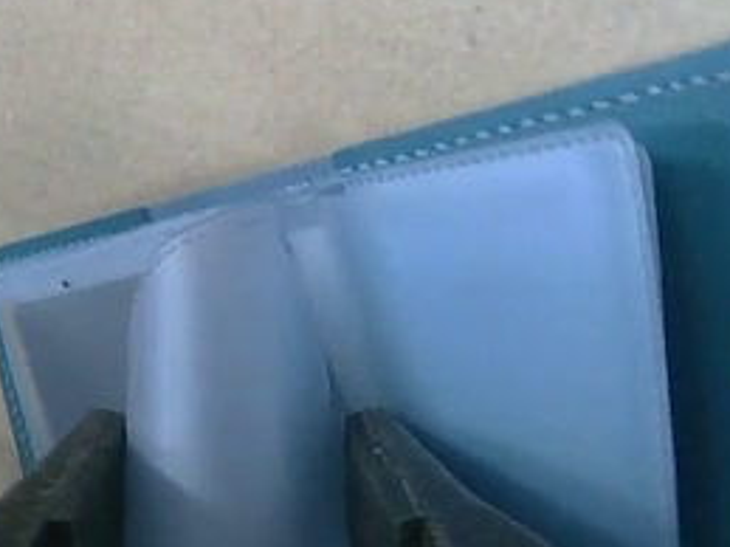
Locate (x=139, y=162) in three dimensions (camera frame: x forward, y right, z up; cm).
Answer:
(17.6, -3.6, 1.8)

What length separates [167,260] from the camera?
0.138 meters

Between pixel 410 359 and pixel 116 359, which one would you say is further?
pixel 116 359

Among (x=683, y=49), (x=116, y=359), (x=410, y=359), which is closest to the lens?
(x=683, y=49)

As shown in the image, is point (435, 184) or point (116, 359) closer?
point (435, 184)

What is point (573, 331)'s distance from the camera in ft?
0.388

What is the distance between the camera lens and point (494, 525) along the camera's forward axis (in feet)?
0.334

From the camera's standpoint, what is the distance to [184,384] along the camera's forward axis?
133mm

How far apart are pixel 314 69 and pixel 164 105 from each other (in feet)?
0.106

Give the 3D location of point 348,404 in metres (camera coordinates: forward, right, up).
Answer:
(0.144, -0.002, -0.017)

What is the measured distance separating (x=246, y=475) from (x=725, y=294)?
2.25 inches

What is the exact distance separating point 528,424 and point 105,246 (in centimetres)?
7.5

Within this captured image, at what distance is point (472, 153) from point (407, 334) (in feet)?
0.076

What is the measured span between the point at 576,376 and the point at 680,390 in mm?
11

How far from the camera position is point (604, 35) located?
0.391ft

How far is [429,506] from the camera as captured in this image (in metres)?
0.106

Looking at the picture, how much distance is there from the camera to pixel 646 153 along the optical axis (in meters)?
0.116

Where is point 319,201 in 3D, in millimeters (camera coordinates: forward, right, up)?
(141, -6, 9)

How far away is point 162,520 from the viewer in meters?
0.130

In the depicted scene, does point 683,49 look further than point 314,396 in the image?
No

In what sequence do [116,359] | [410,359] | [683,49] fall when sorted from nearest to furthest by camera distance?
[683,49] < [410,359] < [116,359]

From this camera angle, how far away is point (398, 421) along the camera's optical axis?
0.137 m

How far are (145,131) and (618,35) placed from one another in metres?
0.082
